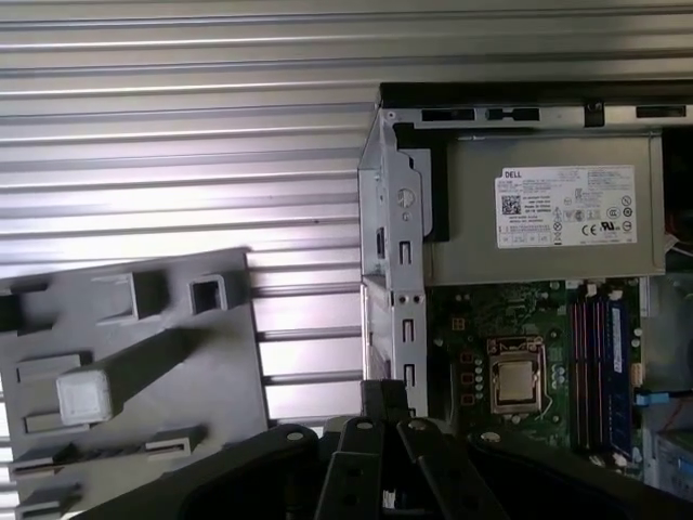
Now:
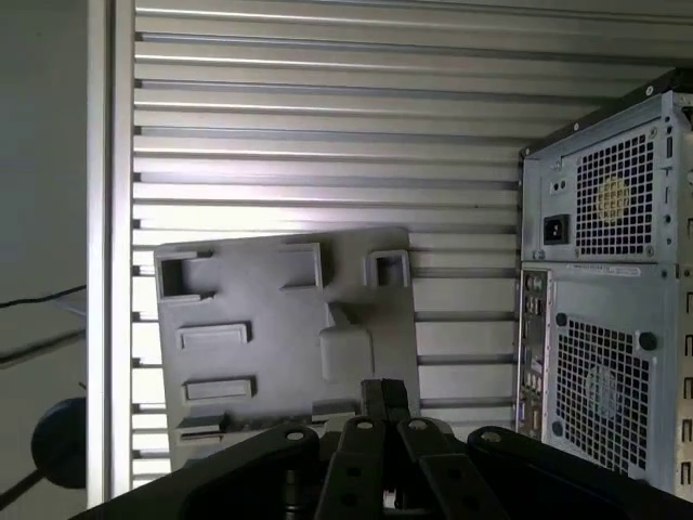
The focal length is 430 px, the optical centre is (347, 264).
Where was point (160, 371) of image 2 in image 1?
[3, 405]
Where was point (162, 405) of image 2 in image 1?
[8, 439]
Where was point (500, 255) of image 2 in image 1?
[345, 269]
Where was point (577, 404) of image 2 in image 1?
hidden
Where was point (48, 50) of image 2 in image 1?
out of view
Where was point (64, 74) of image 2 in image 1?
hidden
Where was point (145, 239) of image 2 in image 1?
out of view
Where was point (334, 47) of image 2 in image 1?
[155, 69]
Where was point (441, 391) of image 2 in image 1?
[290, 411]
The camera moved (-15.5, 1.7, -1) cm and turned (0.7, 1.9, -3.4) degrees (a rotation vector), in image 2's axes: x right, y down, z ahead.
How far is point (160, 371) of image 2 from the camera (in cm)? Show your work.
Match in image 1: (3, 405)
Lens distortion: small
With the camera's turn undone = (3, 405) rotated by (-0.7, -1.9, 3.4) degrees = (-31, 393)
Shift in x = -31 - 160 = -191 px
Pixels from centre = -31 - 347 = -378 px
Depth = (focal length * move right - pixels from centre * move ahead) / shift = (430 * (-15.5) - (-378) * (-1)) / (-191) = (-6665 - 378) / (-191) = -7043 / (-191) = 36.9 cm
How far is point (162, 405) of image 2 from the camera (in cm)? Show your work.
Match in image 1: (8, 439)
Lens distortion: small
With the camera's turn undone = (8, 439) rotated by (-0.7, -1.9, 3.4) degrees = (-28, 429)
Shift in x = -28 - 162 = -190 px
Pixels from centre = -28 - 347 = -375 px
Depth = (focal length * move right - pixels from centre * move ahead) / shift = (430 * (-15.5) - (-375) * (-1)) / (-190) = (-6665 - 375) / (-190) = -7040 / (-190) = 37.1 cm
